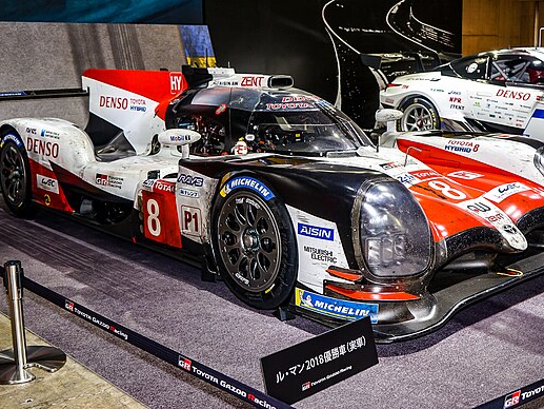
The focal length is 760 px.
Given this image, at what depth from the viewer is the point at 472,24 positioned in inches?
539

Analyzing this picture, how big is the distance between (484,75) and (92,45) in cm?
431

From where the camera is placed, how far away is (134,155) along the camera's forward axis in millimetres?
5677

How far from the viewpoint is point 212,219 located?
4071 mm

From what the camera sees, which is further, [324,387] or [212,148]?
[212,148]

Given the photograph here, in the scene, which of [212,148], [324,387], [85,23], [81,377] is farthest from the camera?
[85,23]

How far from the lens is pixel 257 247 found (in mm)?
3827

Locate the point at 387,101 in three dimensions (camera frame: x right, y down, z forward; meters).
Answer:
(1.40, -1.24, 9.21)

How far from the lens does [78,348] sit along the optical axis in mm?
3641

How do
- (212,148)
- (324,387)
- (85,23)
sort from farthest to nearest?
1. (85,23)
2. (212,148)
3. (324,387)

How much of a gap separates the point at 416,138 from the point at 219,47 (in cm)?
502

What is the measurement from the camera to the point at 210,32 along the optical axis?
378 inches

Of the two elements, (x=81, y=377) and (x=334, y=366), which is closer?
(x=334, y=366)

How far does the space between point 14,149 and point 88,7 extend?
9.75 feet

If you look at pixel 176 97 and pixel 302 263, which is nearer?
pixel 302 263

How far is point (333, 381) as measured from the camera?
274 cm

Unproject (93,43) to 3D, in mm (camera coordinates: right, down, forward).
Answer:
(-1896, -1701, 8124)

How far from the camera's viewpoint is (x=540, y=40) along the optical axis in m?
13.7

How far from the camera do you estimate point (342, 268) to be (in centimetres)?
346

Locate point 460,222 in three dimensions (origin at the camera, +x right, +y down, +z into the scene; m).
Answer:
(0.94, 0.09, 3.78)

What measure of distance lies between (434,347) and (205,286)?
4.90 ft

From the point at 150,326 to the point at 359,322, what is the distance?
139 cm

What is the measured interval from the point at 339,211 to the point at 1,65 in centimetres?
521
